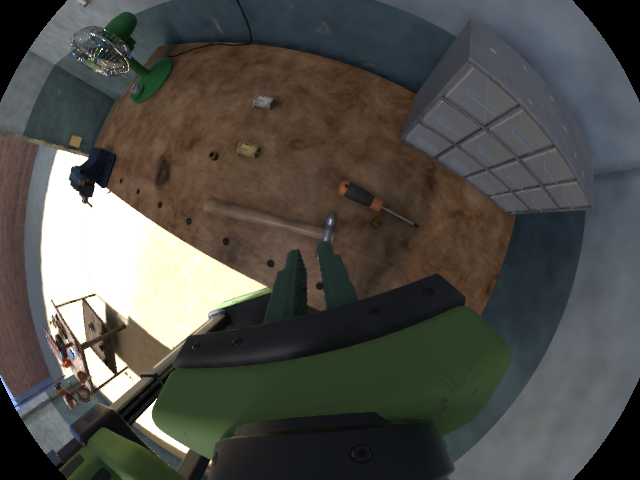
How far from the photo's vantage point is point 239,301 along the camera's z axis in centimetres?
114.0

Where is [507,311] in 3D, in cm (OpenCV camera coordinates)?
(58.2, 22.2, 44.0)

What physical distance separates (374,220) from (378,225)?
14 millimetres

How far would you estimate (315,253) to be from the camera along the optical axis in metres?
0.436

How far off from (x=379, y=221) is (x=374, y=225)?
1.4 centimetres

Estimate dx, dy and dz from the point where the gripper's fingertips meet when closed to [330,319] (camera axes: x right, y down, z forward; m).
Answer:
(0.011, 0.011, -0.117)

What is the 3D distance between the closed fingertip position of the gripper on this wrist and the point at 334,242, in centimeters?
27.2

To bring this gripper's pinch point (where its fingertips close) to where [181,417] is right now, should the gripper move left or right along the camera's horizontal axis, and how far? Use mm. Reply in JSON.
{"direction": "left", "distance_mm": 32}

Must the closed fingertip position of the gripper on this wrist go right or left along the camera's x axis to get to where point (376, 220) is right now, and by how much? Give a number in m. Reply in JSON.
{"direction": "right", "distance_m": 0.127}

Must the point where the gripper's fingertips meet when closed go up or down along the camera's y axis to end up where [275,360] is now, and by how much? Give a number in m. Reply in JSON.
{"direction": "down", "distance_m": 0.022}

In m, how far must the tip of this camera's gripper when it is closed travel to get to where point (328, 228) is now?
0.248

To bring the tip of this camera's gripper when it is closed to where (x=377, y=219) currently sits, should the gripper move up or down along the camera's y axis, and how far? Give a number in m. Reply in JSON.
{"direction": "up", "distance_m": 0.059}

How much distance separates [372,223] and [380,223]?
0.018 m

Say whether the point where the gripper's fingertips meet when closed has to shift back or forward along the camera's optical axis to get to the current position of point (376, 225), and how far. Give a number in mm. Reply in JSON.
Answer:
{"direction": "forward", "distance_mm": 246}

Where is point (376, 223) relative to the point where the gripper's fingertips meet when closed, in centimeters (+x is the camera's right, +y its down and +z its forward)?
(12.6, -5.1, 24.6)

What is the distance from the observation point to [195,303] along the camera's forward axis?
136.8 cm

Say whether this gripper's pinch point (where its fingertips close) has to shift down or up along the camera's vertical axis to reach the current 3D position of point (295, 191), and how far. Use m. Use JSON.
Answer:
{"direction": "up", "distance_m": 0.122}

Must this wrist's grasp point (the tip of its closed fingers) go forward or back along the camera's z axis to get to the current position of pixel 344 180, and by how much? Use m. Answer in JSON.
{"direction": "forward", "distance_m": 0.237}

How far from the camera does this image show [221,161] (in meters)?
0.447

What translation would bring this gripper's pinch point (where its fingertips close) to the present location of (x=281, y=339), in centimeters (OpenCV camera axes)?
(-0.6, 1.7, -12.1)
